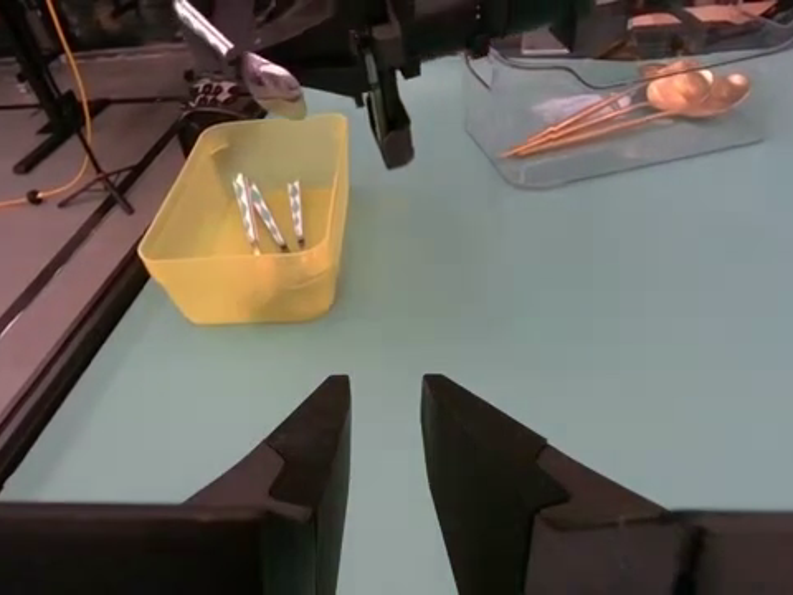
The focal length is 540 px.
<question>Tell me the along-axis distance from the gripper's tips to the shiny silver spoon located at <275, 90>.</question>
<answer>~0.227 m.</answer>
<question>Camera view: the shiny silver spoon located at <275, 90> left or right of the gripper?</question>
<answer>Left.</answer>
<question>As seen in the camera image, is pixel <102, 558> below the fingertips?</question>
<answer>Yes.</answer>
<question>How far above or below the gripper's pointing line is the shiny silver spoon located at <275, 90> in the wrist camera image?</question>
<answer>0.065 m up.</answer>
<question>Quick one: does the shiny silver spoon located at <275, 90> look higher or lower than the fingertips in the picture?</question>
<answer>Higher.</answer>
